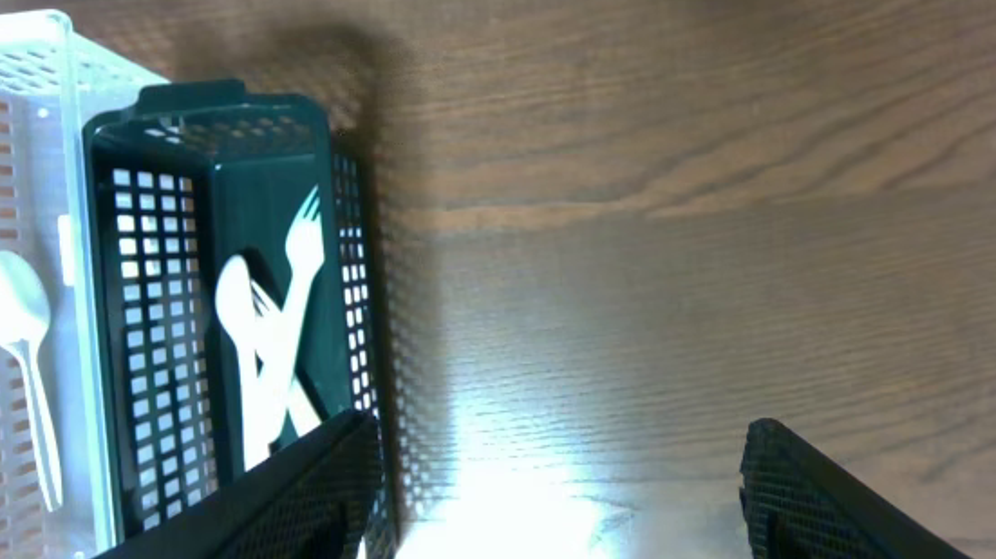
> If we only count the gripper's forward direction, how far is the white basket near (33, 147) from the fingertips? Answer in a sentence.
The gripper's remaining advance to be level with the white basket near (33, 147) is 28.9cm.
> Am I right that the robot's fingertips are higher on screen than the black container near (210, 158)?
No.
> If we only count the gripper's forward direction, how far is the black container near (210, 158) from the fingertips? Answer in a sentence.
The gripper's remaining advance to be level with the black container near (210, 158) is 27.4cm.
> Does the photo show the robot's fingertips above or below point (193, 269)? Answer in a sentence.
In the photo, the robot's fingertips are below point (193, 269).
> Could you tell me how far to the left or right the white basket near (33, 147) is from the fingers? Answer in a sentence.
To line the gripper up with the white basket near (33, 147), it needs to move 33.6cm to the left.
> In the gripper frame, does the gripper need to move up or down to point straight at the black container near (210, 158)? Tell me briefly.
Move down.
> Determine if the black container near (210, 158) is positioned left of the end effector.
Yes.
